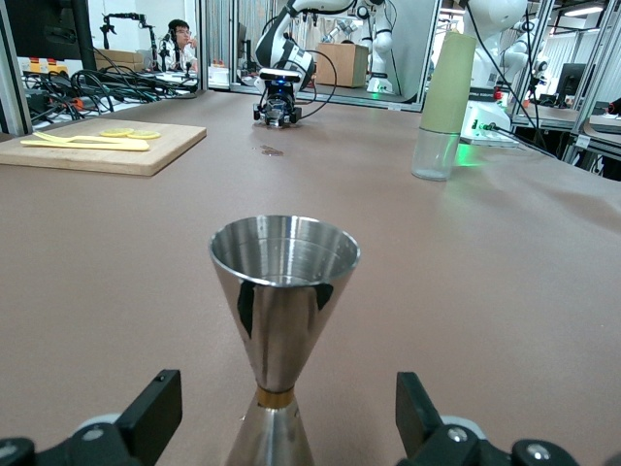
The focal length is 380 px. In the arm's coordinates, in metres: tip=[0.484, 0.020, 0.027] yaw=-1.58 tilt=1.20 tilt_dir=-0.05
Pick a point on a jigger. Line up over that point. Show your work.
Jigger: pixel (283, 267)
Going straight down, the gripper lands at: (290, 379)
Error right in the image: about -0.005 m
Error up in the image: about -0.001 m
Image right, in the arm's axes = (cos(yaw), sin(yaw)) = (cos(-1.58), sin(-1.58)) = (-0.009, -1.000)
Image up, in the arm's axes = (-sin(yaw), cos(yaw)) = (1.000, -0.009)
Move = error right * image right + error up * image up = -0.005 * (-0.009, -1.000) + (-0.001) * (1.000, -0.009) = (-0.001, 0.005) m
Goal = tip + move = (0.484, 0.020) + (-0.001, 0.005) = (0.483, 0.025) m
Distance to move = sqrt((-0.001)^2 + 0.005^2) = 0.005 m
Lined up before the move (within 0.02 m)? 0.005 < 0.02, so yes
